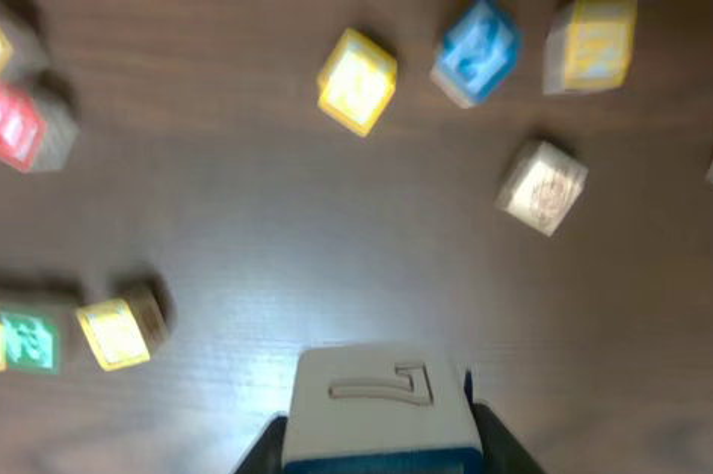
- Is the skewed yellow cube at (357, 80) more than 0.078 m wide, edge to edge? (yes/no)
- No.
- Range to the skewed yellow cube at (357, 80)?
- 23.3 cm.
